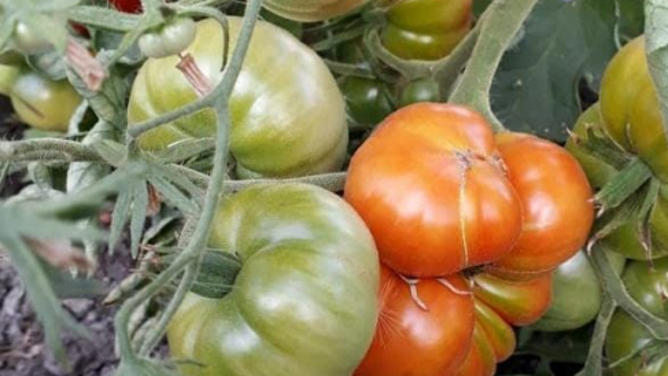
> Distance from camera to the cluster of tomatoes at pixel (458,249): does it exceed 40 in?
Nope.
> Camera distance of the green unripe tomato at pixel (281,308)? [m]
0.462 m.
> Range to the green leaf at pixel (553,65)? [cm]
It's 68.9 cm away.
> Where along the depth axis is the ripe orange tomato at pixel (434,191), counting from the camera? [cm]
I'd say 49.8 cm.
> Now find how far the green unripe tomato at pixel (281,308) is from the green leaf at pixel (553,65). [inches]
Around 10.8 in.
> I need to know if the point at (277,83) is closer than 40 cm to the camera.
Nope.
